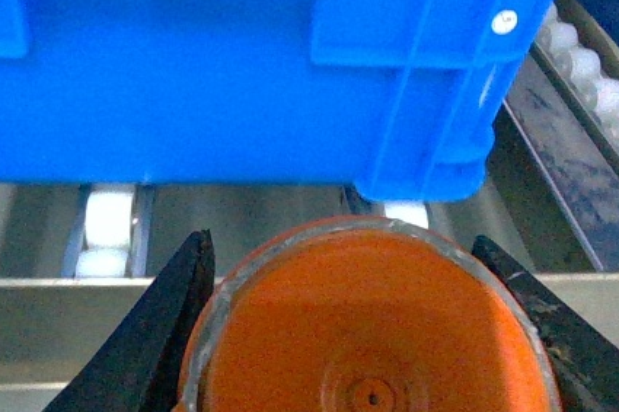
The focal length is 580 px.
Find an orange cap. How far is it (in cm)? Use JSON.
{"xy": [360, 357], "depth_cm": 6.6}
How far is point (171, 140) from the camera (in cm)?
24.9
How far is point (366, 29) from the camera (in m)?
0.212
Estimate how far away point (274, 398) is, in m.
0.065
